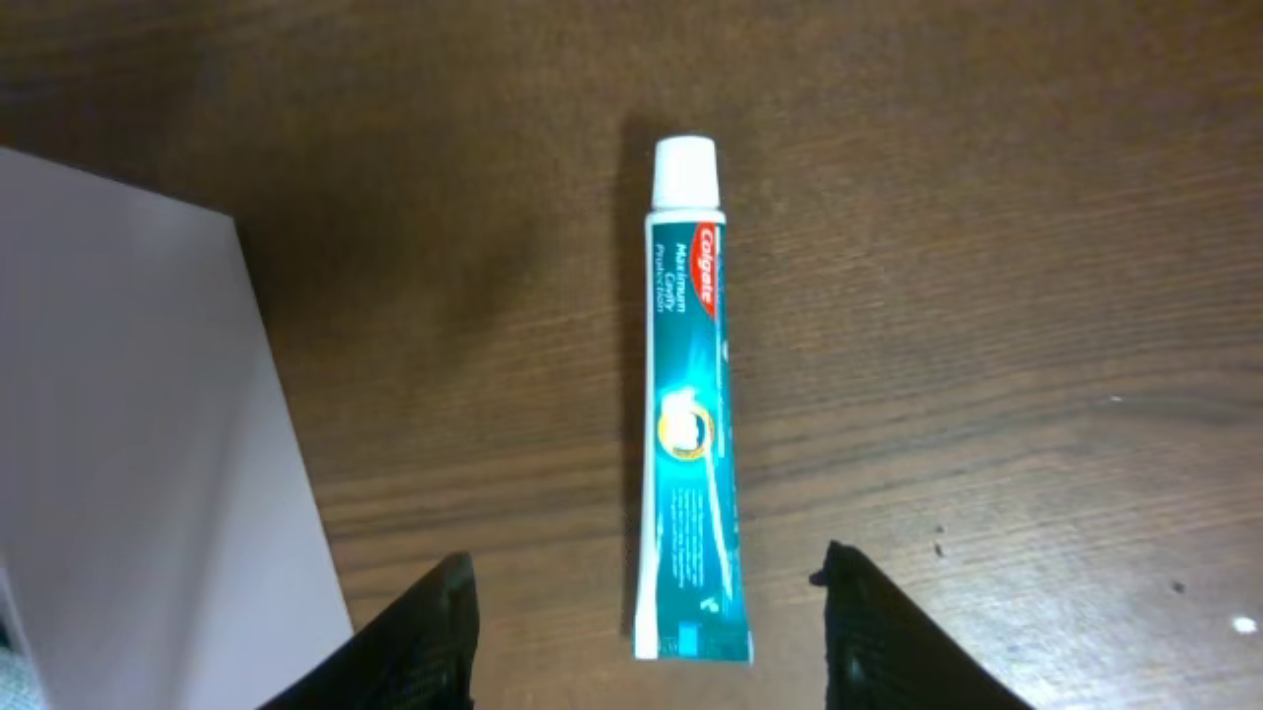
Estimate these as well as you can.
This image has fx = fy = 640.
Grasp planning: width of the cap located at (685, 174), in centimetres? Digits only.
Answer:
1.6
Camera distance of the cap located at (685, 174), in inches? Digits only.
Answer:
6.6
